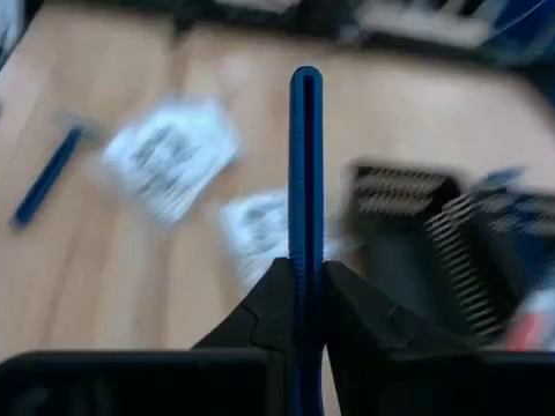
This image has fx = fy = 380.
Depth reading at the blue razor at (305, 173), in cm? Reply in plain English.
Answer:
That's 10.2 cm.
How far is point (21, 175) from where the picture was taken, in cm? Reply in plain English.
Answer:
Depth: 28.5 cm.
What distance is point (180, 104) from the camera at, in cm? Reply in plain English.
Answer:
Roughly 37.7 cm from the viewpoint.
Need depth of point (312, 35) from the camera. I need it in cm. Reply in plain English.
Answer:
It's roughly 53.1 cm from the lens.
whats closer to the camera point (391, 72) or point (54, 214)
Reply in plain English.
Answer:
Point (54, 214) is the nearer one.
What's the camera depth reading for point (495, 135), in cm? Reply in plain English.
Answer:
I'd say 48.5 cm.
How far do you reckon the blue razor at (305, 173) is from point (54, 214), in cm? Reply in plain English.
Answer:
24.1 cm or so.
